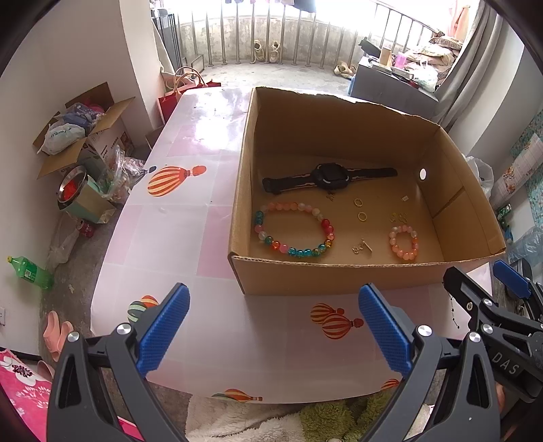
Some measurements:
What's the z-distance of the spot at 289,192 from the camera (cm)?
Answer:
around 29.8cm
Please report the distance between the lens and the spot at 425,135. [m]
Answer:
around 0.264m
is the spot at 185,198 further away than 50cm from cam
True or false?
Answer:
false
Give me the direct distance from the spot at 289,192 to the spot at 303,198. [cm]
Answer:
around 2.2cm
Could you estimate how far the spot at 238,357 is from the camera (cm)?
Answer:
around 19.2cm
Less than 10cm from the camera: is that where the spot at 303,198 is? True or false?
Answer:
false
